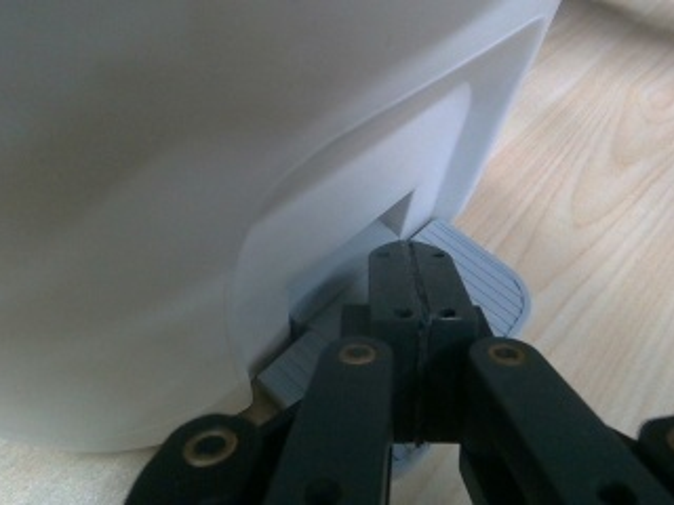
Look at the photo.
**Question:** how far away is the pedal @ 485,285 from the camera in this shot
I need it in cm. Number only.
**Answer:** 14.3

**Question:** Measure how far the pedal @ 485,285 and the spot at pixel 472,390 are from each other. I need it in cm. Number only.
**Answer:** 7.7

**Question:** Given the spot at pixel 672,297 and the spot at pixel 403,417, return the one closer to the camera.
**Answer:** spot at pixel 403,417

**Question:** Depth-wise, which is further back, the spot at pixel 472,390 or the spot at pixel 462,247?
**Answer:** spot at pixel 462,247

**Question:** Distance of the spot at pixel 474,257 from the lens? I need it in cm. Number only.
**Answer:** 15.3

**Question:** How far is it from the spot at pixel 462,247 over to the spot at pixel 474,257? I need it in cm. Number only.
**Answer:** 0.7

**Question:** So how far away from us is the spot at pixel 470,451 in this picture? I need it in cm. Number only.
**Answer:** 7.4

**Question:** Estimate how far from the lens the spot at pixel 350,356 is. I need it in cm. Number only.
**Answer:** 7.4

